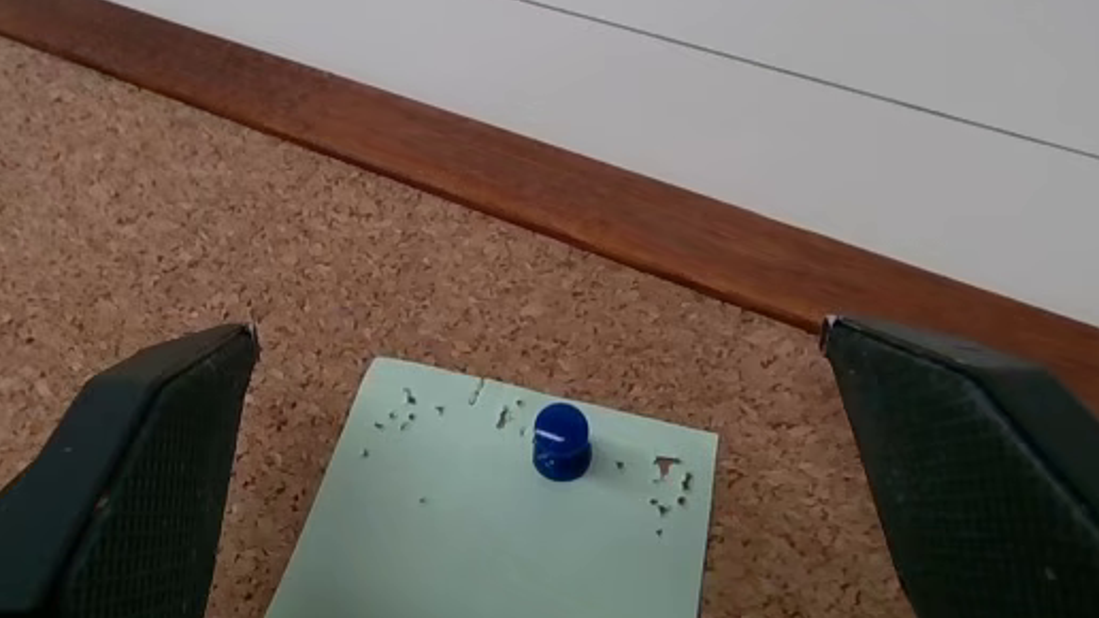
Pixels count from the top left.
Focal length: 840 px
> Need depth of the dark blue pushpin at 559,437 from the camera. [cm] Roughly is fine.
11
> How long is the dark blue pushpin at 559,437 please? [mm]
10
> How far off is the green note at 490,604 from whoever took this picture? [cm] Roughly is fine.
10
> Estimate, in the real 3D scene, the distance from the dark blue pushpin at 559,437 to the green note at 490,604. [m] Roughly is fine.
0.02
